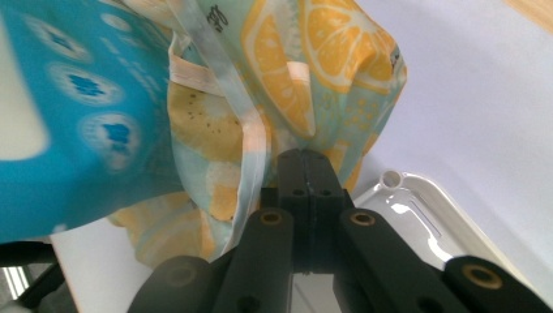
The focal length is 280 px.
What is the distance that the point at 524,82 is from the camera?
23.2cm

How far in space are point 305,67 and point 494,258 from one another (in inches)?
7.66

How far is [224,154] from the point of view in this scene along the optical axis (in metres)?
0.097

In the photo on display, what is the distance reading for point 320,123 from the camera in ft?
0.342

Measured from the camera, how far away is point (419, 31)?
0.861ft

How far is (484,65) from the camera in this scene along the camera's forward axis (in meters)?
0.243

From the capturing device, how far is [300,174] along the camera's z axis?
9.0 centimetres

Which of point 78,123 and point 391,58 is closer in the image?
point 78,123

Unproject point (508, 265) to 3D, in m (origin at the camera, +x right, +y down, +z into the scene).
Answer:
(0.149, 0.070, 0.181)

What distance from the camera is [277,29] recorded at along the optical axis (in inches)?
3.47

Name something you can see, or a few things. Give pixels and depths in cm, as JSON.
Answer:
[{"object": "cloth", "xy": [326, 72], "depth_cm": 9.2}, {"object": "packet", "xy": [84, 131], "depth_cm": 7.0}]

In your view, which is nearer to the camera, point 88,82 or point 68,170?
point 68,170

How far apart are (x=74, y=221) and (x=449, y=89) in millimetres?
278

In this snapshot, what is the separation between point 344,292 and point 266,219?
2.7cm

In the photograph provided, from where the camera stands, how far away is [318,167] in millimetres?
94

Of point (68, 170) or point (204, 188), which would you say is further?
point (204, 188)

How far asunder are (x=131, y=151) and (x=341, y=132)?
0.073m

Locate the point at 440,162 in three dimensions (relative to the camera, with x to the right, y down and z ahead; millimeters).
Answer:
(137, 5, 236)
